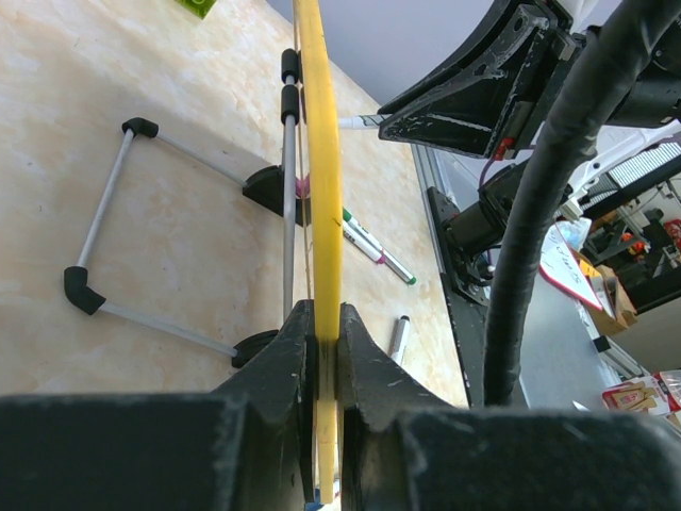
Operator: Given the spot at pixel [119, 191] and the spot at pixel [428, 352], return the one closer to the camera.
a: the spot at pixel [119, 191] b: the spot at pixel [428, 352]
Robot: a
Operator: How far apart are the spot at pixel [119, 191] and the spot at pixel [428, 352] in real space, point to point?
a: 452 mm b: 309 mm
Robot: b
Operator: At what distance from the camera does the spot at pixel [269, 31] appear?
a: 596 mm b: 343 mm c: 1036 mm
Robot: a
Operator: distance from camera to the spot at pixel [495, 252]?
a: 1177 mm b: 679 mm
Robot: b
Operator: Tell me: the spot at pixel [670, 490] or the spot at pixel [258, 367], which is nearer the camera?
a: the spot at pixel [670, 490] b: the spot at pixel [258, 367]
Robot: a
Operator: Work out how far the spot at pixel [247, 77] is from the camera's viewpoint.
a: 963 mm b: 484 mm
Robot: b
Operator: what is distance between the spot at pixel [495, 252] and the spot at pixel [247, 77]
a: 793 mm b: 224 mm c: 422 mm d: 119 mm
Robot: c
